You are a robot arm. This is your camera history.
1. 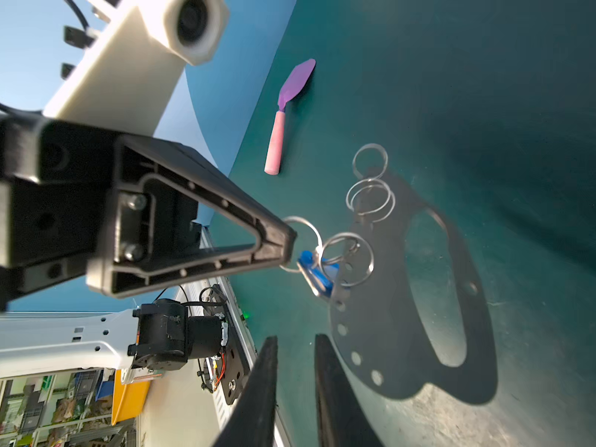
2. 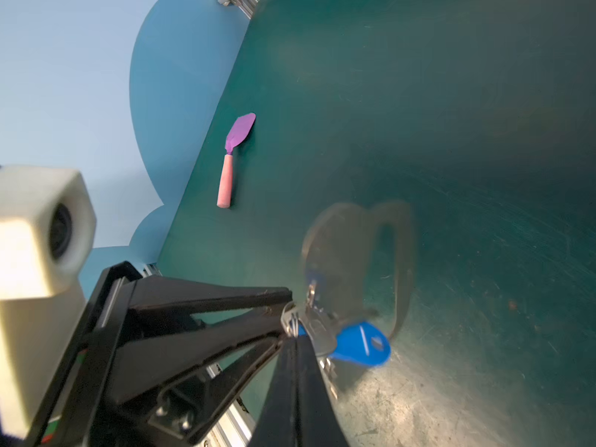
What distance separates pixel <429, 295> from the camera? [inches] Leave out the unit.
10.5

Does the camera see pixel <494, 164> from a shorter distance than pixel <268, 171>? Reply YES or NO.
YES

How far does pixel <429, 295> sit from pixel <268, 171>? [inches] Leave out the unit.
12.4

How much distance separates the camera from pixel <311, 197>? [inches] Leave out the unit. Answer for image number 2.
15.2

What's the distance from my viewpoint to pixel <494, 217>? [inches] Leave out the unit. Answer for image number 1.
7.6

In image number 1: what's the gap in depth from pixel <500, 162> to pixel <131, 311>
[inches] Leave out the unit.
6.9

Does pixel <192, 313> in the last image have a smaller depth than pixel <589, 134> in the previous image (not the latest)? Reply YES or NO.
YES

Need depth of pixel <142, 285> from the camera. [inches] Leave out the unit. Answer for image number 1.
4.4

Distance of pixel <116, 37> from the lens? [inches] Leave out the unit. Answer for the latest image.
19.3

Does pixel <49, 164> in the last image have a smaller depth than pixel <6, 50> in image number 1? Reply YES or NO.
NO

